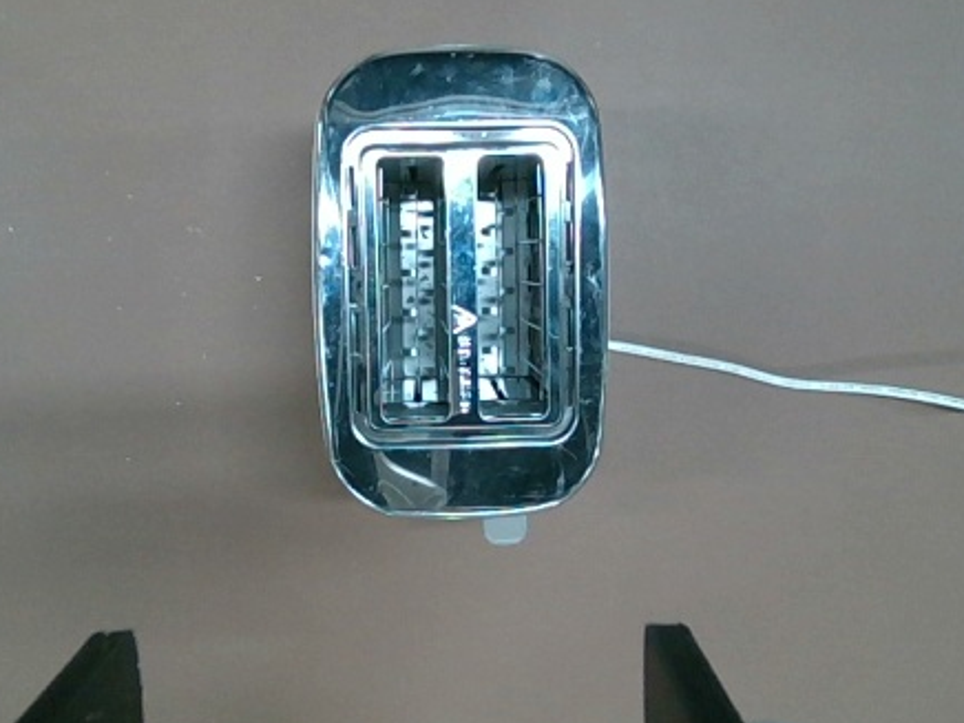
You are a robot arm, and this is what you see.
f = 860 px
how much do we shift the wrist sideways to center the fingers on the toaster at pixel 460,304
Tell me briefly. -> About 1.9cm to the right, I think.
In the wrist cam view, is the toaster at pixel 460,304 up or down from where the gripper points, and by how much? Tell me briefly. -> A correction of 4.0cm up.
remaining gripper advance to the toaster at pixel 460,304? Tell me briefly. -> Roughly 29.4cm.
